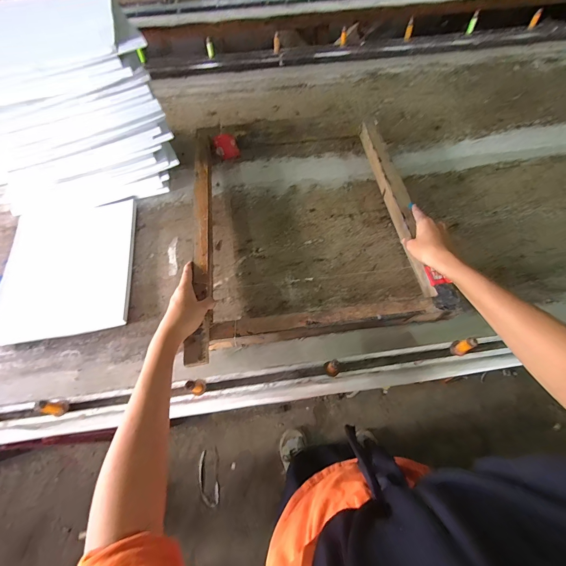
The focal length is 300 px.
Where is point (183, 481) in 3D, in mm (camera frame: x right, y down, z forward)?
(-374, 742, 1113)

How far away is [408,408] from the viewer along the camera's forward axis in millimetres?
1225

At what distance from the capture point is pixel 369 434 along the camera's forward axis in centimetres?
117.0

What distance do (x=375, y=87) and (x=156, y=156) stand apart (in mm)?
627

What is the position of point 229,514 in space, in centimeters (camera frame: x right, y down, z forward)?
(-19.4, 84.0, 107.6)

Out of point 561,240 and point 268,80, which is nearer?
point 561,240

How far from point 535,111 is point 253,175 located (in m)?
0.768

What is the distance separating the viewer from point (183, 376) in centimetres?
45.0

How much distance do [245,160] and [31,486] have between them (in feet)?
4.620

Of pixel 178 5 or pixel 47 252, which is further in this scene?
pixel 178 5

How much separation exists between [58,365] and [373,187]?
0.658 m

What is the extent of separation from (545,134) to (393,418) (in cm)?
105.8

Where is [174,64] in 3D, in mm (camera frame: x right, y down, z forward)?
(-304, -611, 829)

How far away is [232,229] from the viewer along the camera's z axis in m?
0.586

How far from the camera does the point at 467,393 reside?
3.770 feet

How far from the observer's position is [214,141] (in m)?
0.661

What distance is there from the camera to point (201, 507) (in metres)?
1.072

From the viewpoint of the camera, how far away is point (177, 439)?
1.175 m

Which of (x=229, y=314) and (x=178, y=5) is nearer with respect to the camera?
(x=229, y=314)

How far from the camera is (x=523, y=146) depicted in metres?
0.678

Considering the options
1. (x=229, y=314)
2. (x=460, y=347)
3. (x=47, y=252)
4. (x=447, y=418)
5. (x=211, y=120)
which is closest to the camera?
(x=460, y=347)

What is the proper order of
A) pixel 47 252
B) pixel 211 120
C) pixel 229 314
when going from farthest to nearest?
pixel 211 120 → pixel 47 252 → pixel 229 314

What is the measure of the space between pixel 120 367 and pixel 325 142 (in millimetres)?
630
